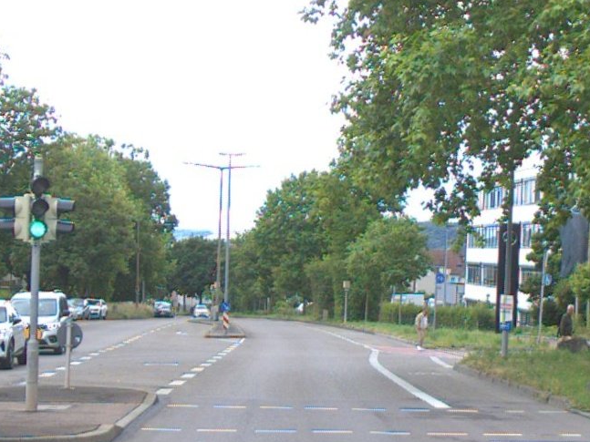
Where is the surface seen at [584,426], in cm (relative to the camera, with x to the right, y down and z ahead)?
(368, 250, 1859)

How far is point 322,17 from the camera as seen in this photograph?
93.4ft

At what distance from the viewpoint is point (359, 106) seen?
2765 centimetres

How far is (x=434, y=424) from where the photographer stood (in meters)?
18.9

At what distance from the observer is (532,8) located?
2501 cm

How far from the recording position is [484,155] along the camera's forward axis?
109ft

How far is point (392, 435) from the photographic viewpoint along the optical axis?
17206 mm

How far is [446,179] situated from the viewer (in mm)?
34760

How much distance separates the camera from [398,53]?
2882 cm

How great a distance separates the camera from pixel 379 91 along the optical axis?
28067mm

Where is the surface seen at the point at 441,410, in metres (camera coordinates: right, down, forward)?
(2.12, 2.61, 21.13)

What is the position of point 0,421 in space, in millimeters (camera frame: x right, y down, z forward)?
(-3584, 2320, 17815)
